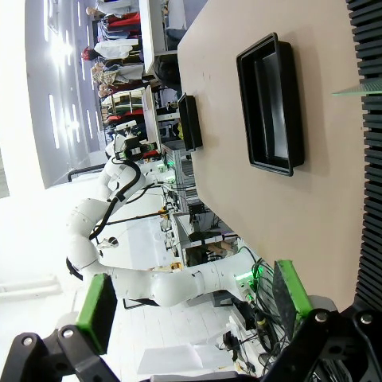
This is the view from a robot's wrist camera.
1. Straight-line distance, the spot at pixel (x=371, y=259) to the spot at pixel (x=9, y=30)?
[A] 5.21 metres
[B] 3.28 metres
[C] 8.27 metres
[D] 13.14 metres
A
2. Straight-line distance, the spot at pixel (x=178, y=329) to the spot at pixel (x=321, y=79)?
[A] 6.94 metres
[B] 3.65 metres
B
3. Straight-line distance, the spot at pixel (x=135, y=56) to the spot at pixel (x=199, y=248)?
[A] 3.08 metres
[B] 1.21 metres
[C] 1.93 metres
A
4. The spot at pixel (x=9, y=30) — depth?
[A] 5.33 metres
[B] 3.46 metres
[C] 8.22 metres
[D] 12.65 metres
B
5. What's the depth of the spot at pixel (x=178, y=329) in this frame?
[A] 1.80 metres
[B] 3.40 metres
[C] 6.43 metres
B
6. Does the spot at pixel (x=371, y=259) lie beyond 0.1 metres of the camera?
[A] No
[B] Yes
B
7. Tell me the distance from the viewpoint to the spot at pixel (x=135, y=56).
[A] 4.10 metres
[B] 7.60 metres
A
